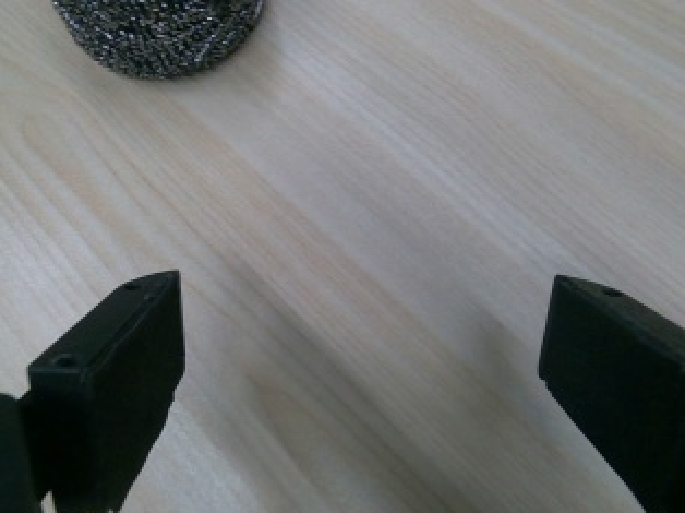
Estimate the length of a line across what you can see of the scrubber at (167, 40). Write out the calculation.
Actual size ≈ 4.6 cm
Edges: (75, 40), (245, 40)
Size in the image = 245 − 75 = 170 px
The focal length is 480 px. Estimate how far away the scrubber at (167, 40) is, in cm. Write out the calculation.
Distance from the camera = focal length × actual size ÷ size in the image = 480 × 4.6 ÷ 170 = 13.0 cm
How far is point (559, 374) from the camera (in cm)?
8.7
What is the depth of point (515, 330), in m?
0.12
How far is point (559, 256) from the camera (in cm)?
11.8
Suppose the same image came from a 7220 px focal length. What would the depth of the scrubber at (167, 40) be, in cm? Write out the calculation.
Distance from the camera = focal length × actual size ÷ size in the image = 7220 × 4.6 ÷ 170 = 195.4 cm
